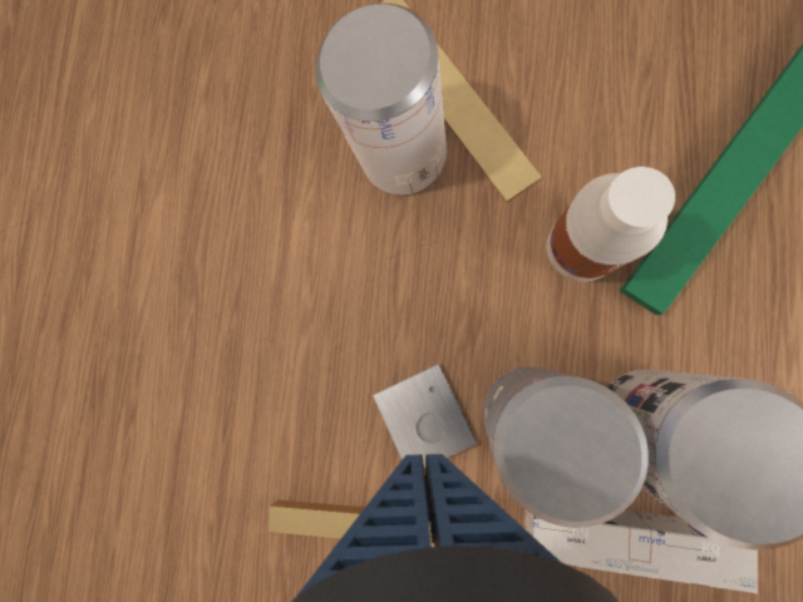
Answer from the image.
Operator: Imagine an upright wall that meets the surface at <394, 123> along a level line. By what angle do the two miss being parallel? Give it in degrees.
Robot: approximately 1°
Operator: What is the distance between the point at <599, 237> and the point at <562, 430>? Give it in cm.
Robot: approximately 10.7 centimetres
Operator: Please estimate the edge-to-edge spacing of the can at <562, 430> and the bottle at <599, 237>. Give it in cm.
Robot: approximately 6.7 centimetres
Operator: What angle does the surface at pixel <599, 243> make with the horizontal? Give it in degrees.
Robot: approximately 60°
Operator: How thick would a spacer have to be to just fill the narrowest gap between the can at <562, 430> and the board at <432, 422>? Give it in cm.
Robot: approximately 1.0 centimetres
